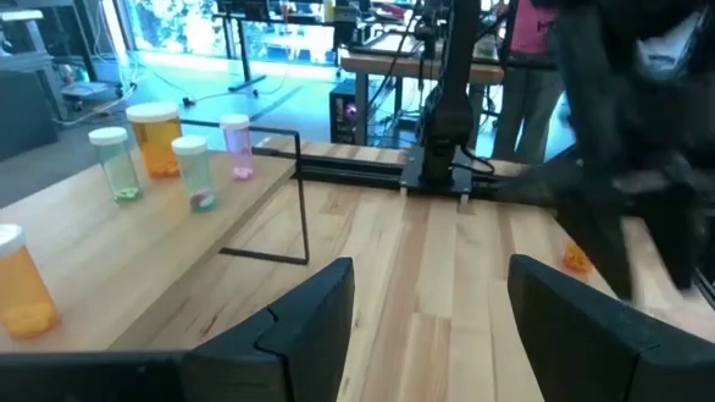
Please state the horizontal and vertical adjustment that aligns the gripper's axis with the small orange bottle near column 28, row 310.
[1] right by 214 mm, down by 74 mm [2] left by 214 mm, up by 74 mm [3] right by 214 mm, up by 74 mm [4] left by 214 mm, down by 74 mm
4
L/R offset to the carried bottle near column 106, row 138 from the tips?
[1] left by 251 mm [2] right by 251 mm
1
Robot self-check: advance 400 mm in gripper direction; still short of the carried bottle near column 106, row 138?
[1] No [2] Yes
1
